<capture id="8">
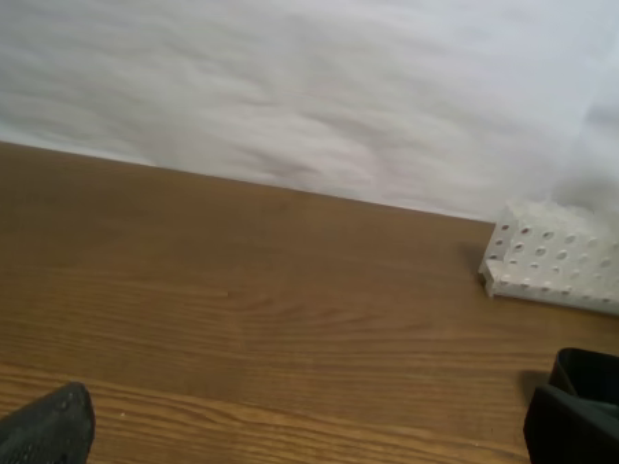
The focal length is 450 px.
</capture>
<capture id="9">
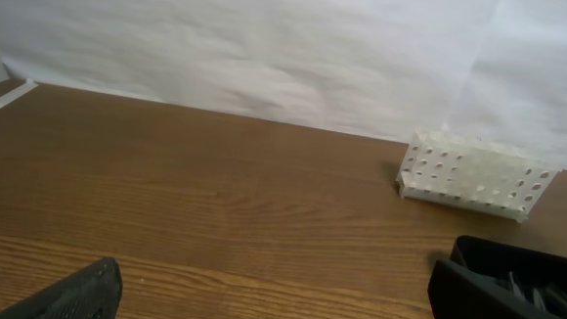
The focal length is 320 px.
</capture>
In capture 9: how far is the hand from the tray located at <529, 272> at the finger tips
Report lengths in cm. About 38.1 cm from the tray located at <529, 272>.
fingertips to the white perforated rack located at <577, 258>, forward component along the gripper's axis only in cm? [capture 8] 34.3 cm.
